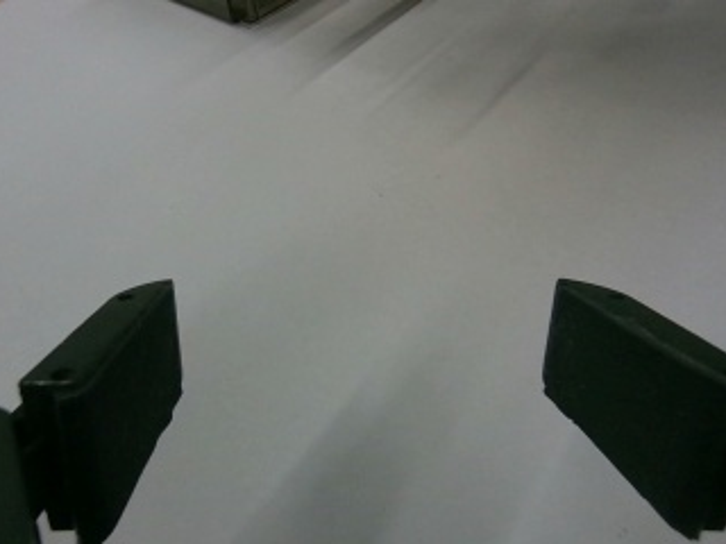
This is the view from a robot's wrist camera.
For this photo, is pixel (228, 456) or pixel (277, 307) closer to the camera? pixel (228, 456)
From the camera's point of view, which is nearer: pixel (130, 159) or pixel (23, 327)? pixel (23, 327)
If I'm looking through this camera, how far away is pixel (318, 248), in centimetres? 19
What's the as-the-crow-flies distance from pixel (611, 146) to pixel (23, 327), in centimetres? 25
